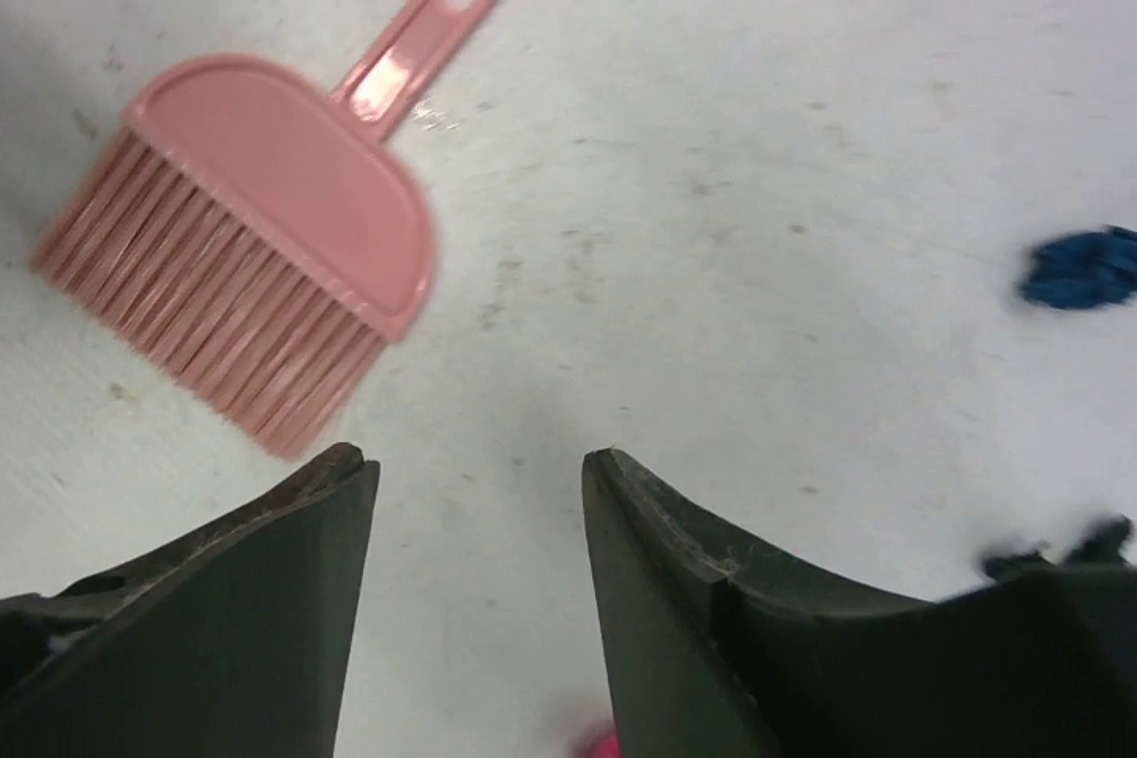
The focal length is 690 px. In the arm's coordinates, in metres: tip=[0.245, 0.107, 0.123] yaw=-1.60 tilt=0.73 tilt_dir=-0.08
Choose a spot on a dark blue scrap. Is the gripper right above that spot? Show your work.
Dark blue scrap: pixel (1096, 267)
Where the gripper would land: (465, 382)
Offset right in the picture ≈ 0.235 m
Offset up in the picture ≈ 0.046 m
Picture right, in the arm's axes = (cos(yaw), sin(yaw)) = (cos(-1.60), sin(-1.60)) = (-0.029, -1.000)
Picture up, in the arm's axes = (-sin(yaw), cos(yaw)) = (1.000, -0.029)
Move = offset right · picture right + offset up · picture up = 0.235 · (-0.029, -1.000) + 0.046 · (1.000, -0.029) = (0.039, -0.236) m
Target = tip + move = (0.245, 0.107) + (0.039, -0.236) = (0.284, -0.129) m
Length of the move = √(0.039² + (-0.236)²) = 0.239 m
Lined up (within 0.02 m)? 0.239 ≥ 0.02, so no
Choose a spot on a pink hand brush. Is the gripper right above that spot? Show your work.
Pink hand brush: pixel (240, 237)
Where the gripper would land: (465, 382)
Offset right in the picture ≈ -0.084 m
Offset up in the picture ≈ 0.055 m
Picture right, in the arm's axes = (cos(yaw), sin(yaw)) = (cos(-1.60), sin(-1.60)) = (-0.029, -1.000)
Picture up, in the arm's axes = (-sin(yaw), cos(yaw)) = (1.000, -0.029)
Move = offset right · picture right + offset up · picture up = -0.084 · (-0.029, -1.000) + 0.055 · (1.000, -0.029) = (0.057, 0.082) m
Target = tip + move = (0.245, 0.107) + (0.057, 0.082) = (0.302, 0.189) m
Length of the move = √(0.057² + 0.082²) = 0.100 m
Lined up (within 0.02 m)? 0.100 ≥ 0.02, so no
